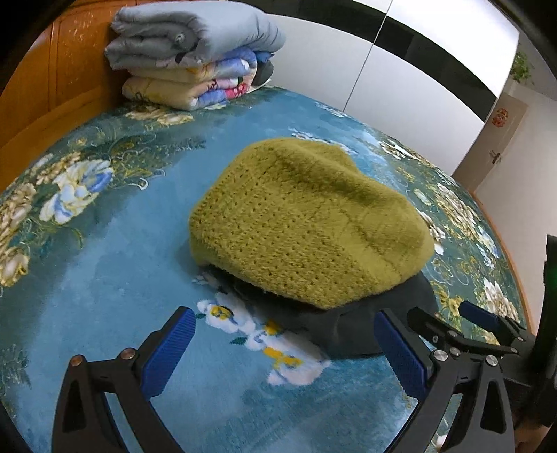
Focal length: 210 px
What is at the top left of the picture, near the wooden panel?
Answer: It is a stack of folded blankets or bedding, with a grey one on top.
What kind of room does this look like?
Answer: A bedroom
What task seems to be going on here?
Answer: Folding or tidying clothes
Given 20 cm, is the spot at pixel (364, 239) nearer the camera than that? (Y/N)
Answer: N
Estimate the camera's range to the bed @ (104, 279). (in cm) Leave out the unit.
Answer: 21
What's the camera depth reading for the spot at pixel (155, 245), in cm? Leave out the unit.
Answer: 27
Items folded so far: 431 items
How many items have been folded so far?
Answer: So far, 431 items have been folded.
